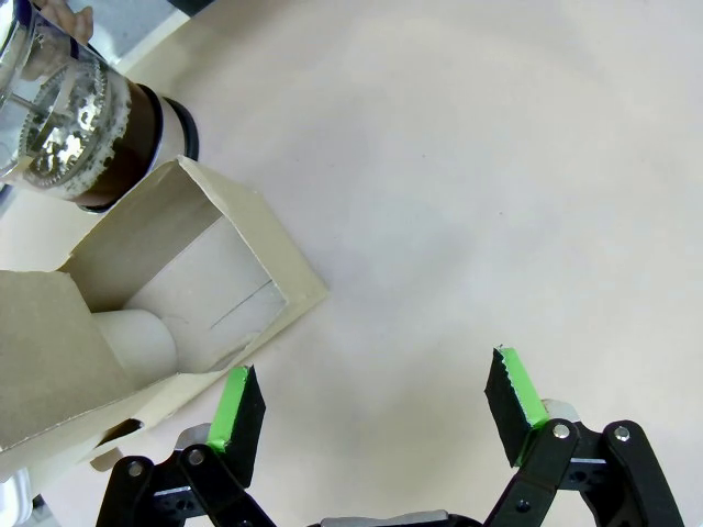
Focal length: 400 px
[request] Kindly provide the distance between the drink @ (134,131) and the spot at pixel (115,474). In mm, please. Answer in a sentence.
[reply] The direct distance between the drink @ (134,131) and the spot at pixel (115,474) works out to 201 millimetres.
[request] Tell me if the spot at pixel (211,25) is farther away than the spot at pixel (622,236). (yes/no)
[reply] Yes
[request] Give the pixel coordinates of a white cylinder.
[reply] (141,343)
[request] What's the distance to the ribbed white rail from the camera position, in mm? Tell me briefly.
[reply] There isn't a ribbed white rail in this view.
